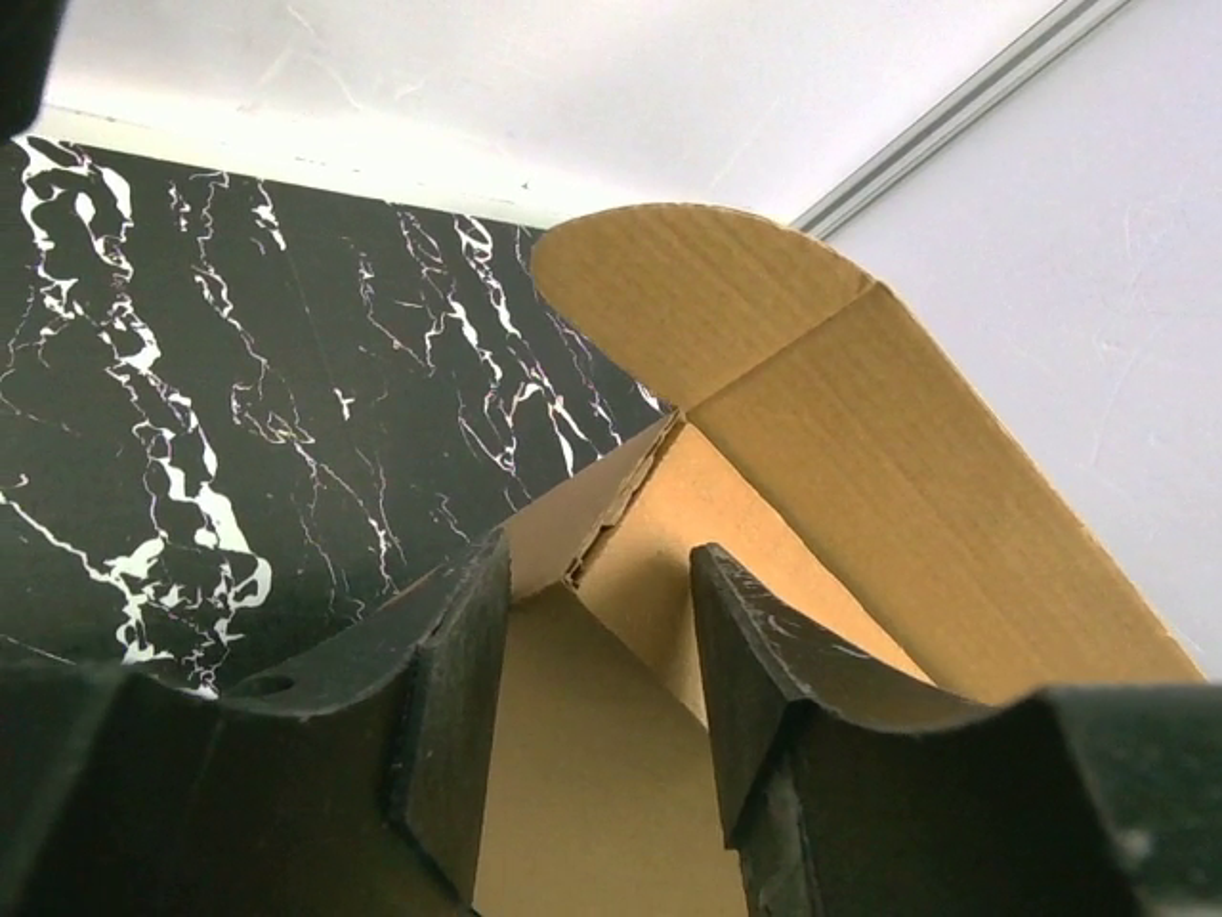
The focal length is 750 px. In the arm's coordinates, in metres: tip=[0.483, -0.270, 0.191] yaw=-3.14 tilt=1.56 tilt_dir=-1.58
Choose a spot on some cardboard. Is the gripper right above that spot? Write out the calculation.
Cardboard: at (795, 362)
Going straight down, the gripper lands at: (604, 562)
Offset right in the picture ≈ 0.015 m
Offset up in the picture ≈ 0.034 m
Picture right, in the arm's axes = (cos(yaw), sin(yaw)) = (cos(-3.14), sin(-3.14)) = (-1.000, -0.002)
Picture up, in the arm's axes = (-sin(yaw), cos(yaw)) = (0.002, -1.000)
Move = offset right * picture right + offset up * picture up = 0.015 * (-1.000, -0.002) + 0.034 * (0.002, -1.000) = (-0.015, -0.034) m
New position = tip + move = (0.483, -0.270) + (-0.015, -0.034) = (0.468, -0.304) m
Length of the move = sqrt((-0.015)^2 + (-0.034)^2) = 0.037 m
Lined up (within 0.02 m)? 0.037 >= 0.02, so no
